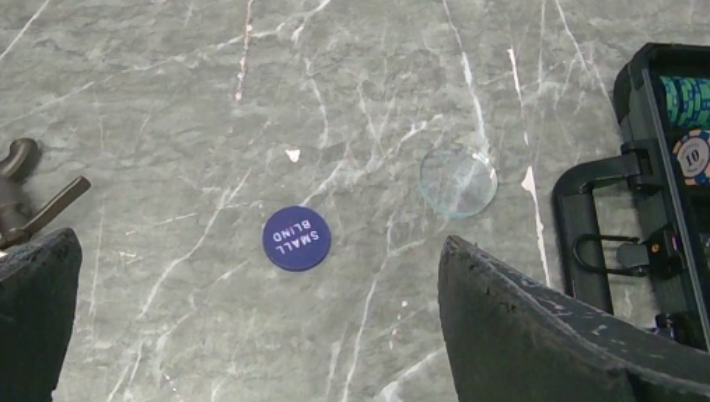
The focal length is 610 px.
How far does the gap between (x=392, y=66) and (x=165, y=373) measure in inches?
11.57

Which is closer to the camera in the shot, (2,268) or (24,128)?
(2,268)

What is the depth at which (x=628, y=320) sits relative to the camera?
1.399ft

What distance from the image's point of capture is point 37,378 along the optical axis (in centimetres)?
11.7

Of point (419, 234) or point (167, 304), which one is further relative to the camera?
point (419, 234)

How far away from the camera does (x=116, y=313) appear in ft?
1.294

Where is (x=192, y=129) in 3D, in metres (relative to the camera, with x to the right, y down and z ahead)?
(-0.127, -0.056, 0.457)

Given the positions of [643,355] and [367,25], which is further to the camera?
[367,25]

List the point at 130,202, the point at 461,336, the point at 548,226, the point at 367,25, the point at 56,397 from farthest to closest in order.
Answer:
the point at 367,25 → the point at 548,226 → the point at 130,202 → the point at 56,397 → the point at 461,336

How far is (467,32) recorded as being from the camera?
0.523m

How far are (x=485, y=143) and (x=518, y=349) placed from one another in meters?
0.391

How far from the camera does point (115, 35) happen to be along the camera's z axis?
48.6 centimetres

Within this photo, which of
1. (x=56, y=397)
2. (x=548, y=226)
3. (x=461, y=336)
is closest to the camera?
(x=461, y=336)

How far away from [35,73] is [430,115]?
32.2cm

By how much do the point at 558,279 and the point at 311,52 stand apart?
0.842ft

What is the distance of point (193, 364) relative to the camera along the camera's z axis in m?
0.387

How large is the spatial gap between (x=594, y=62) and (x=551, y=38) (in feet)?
0.132

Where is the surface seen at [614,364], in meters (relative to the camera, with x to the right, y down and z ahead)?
(0.031, 0.020, 0.078)

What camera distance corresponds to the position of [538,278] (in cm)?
44.0

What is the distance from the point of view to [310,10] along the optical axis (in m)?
0.517

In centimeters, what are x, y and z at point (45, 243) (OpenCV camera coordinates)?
(-6.6, 0.9, 12.3)

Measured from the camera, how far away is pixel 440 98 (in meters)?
0.492

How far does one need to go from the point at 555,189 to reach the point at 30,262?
0.404 metres
